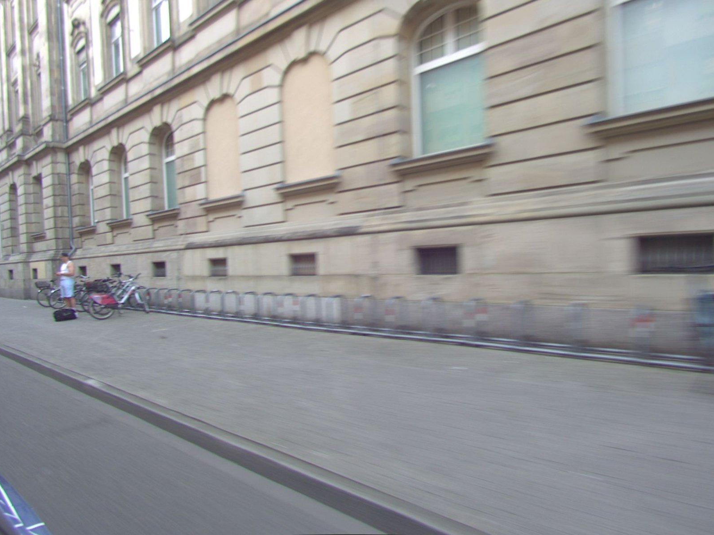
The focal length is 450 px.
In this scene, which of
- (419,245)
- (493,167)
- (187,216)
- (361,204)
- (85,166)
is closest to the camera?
(493,167)

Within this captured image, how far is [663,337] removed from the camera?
536cm

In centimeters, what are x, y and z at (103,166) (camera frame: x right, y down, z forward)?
(-985, -380, 1721)

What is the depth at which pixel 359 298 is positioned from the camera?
869cm

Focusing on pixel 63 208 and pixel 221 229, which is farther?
pixel 63 208

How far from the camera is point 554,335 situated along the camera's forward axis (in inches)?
253

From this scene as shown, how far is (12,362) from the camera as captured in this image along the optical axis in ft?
24.9

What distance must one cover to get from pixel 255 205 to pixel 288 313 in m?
3.03

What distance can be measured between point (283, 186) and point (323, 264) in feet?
7.85

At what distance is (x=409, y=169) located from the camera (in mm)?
8122

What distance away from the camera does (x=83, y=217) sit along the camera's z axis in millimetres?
19289

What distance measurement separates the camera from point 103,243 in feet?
57.4

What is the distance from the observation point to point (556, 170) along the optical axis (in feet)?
21.7

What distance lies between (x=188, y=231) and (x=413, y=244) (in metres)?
8.18

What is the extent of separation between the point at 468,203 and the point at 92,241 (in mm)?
16948

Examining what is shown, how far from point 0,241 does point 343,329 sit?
27899 mm

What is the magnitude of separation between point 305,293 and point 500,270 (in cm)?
440

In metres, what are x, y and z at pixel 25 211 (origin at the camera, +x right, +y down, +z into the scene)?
(-15.97, -2.61, 21.28)

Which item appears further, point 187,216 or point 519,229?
point 187,216

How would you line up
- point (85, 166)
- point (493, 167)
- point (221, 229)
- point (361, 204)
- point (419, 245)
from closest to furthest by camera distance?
1. point (493, 167)
2. point (419, 245)
3. point (361, 204)
4. point (221, 229)
5. point (85, 166)

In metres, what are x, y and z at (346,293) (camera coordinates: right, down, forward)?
(-0.22, 0.50, 8.91)

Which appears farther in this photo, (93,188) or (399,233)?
(93,188)

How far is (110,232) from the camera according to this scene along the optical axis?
1708 centimetres
